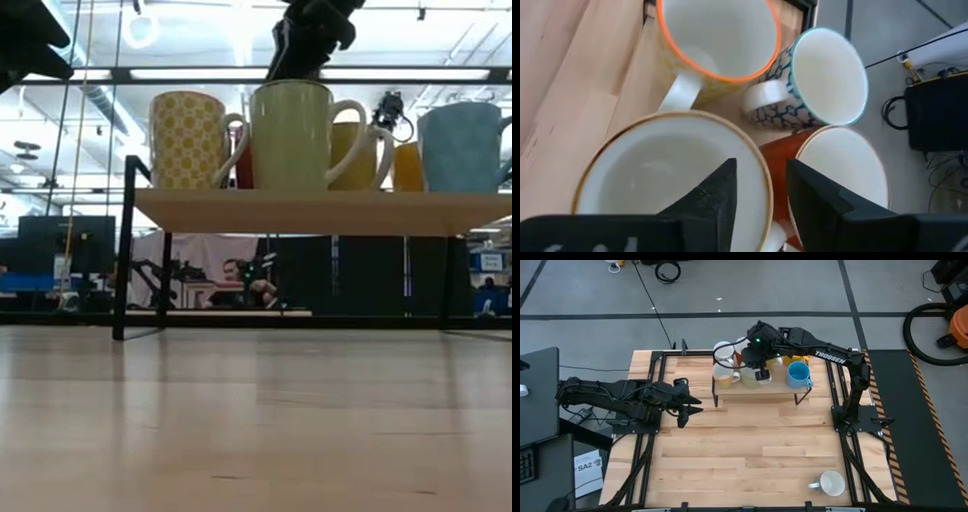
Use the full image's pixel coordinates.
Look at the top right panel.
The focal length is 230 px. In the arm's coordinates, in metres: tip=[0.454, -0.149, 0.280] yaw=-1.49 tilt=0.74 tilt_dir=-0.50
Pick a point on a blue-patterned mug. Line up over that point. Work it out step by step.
Blue-patterned mug: at (821, 78)
Spot straight below the gripper: (746, 168)
Gap right in the image ≈ 0.074 m
Gap up in the image ≈ 0.074 m
Image right, in the arm's axes = (cos(yaw), sin(yaw)) = (cos(-1.49), sin(-1.49)) = (0.081, -0.997)
Image up, in the arm's axes = (-sin(yaw), cos(yaw)) = (0.997, 0.081)
Move = gap right · image right + gap up · image up = 0.074 · (0.081, -0.997) + 0.074 · (0.997, 0.081) = (0.080, -0.068) m
Target = tip + move = (0.454, -0.149) + (0.080, -0.068) = (0.534, -0.217) m
Length of the move = √(0.080² + (-0.068)²) = 0.105 m
Lined up before the move (within 0.02 m)? 0.105 ≥ 0.02, so no
